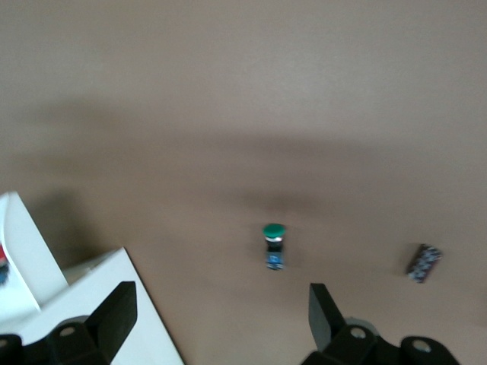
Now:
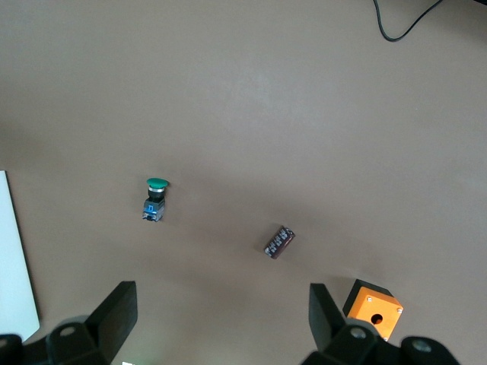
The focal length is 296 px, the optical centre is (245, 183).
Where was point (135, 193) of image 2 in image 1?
[250, 242]
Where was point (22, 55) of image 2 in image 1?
[110, 134]
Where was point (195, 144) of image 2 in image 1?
[302, 178]
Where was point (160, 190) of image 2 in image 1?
[279, 239]
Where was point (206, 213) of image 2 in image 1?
[331, 247]
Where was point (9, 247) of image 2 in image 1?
[147, 315]
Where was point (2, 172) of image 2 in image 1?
[122, 248]
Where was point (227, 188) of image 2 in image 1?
[348, 217]
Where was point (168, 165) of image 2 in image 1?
[278, 207]
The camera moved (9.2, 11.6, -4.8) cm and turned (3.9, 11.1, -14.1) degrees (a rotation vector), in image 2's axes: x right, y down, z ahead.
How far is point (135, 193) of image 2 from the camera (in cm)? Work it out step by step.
Match in image 1: (250, 242)
Lens distortion: small
Without the rotation = (250, 242) rotated by (-3.9, -11.1, 14.1) degrees = (175, 257)
Disparity in y = 257 - 193 = 64 px
Pixels from centre = 257 - 183 = 74 px
Depth = (focal length × move down - pixels from centre × move ahead) / disparity = (296 × 11.6 - 74 × (-4.8)) / 64 = (3433.6 - (-355.2)) / 64 = 3788.8 / 64 = 59.2 cm
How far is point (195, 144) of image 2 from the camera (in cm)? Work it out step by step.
Match in image 1: (302, 178)
Lens distortion: small
Without the rotation = (302, 178) rotated by (-3.9, -11.1, 14.1) degrees = (242, 205)
Disparity in y = 205 - 144 = 61 px
Pixels from centre = 205 - 183 = 22 px
Depth = (focal length × move down - pixels from centre × move ahead) / disparity = (296 × 11.6 - 22 × (-4.8)) / 61 = (3433.6 - (-105.6)) / 61 = 3539.2 / 61 = 58.0 cm
